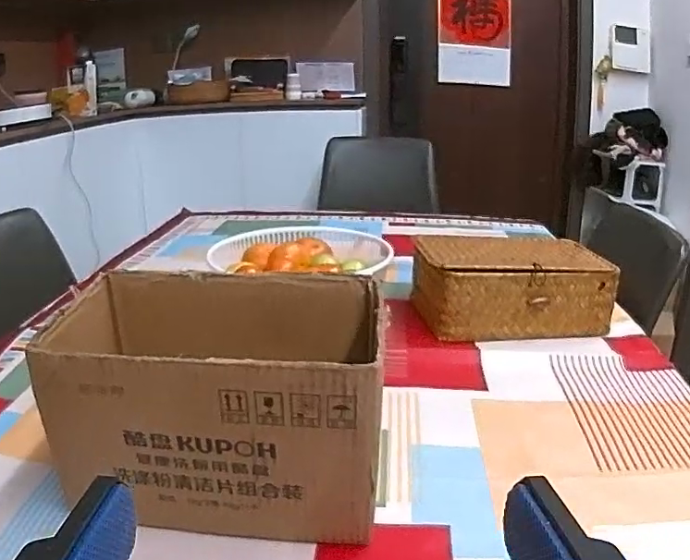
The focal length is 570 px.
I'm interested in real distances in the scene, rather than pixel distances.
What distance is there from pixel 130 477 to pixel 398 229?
0.921 metres

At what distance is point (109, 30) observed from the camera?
2265mm

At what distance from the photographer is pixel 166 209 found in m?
2.225

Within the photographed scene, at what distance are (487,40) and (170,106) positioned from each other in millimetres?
1409

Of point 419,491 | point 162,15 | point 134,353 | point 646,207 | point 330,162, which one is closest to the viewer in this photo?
point 419,491

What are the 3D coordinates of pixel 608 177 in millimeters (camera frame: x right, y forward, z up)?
(1110, 2208, 445)

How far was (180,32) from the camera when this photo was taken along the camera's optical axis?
2.259 meters

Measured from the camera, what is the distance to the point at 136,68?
2.323m

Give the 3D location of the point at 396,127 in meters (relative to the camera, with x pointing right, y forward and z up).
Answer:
(0.236, 2.531, 0.698)

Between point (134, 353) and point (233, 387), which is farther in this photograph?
point (134, 353)

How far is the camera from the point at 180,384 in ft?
1.060

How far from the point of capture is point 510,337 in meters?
0.693

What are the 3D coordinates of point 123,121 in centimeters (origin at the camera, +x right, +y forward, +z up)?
(-82.9, 199.2, 61.3)

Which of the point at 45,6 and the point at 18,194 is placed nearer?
the point at 18,194

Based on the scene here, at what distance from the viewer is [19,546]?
34.0 centimetres

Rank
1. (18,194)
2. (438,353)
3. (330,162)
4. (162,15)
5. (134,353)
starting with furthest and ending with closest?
(162,15) > (330,162) > (18,194) > (438,353) > (134,353)

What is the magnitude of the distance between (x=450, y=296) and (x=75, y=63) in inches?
89.25

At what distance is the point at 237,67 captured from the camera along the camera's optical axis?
2.255 m

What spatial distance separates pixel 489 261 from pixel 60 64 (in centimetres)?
225.7

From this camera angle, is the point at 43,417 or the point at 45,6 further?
the point at 45,6

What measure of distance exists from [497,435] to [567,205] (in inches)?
86.31

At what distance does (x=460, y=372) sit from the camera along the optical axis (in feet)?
2.006

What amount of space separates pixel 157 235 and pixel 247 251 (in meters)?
0.416
